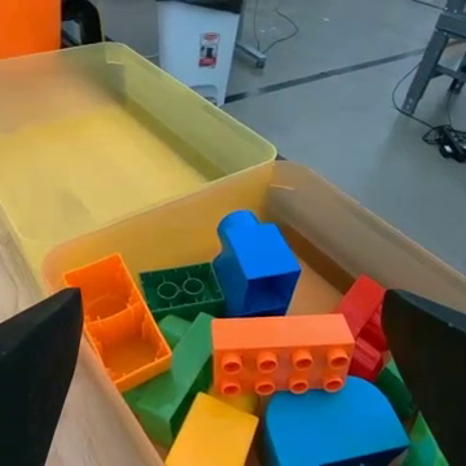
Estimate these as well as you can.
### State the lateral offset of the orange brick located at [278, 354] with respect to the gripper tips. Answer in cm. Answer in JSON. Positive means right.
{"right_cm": 2.7}

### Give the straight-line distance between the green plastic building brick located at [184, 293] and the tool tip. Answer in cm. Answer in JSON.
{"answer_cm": 15.3}

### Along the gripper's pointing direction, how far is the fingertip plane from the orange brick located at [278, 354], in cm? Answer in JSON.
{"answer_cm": 6.2}

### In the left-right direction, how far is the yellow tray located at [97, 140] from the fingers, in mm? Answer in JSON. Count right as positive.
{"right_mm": -109}

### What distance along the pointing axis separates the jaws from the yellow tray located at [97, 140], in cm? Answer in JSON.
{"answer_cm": 32.4}

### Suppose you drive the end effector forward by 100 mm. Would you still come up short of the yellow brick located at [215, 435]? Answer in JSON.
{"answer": false}

